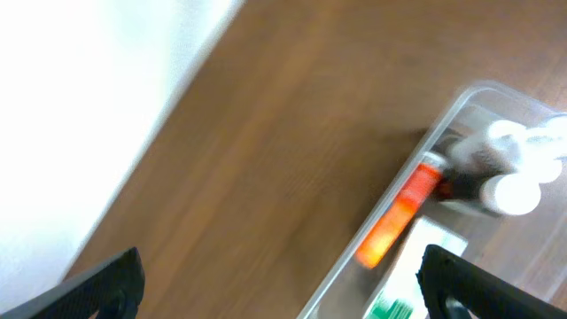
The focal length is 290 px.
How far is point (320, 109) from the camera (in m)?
0.380
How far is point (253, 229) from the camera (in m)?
0.377
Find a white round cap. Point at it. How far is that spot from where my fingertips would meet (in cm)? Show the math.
Where the fingertips would meet: pixel (281, 262), depth: about 9.5 cm
White round cap: pixel (510, 193), depth: about 21.8 cm
Ahead = object depth - fingertip depth = 21.8 - 9.5 = 12.3 cm
Right of the fingertips: about 17.5 cm
Down from the fingertips: about -0.8 cm
Straight-line distance = sqrt(ahead^2 + right^2 + down^2) = sqrt(12.3^2 + 17.5^2 + (-0.8)^2) = 21.4 cm
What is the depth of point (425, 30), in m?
0.364
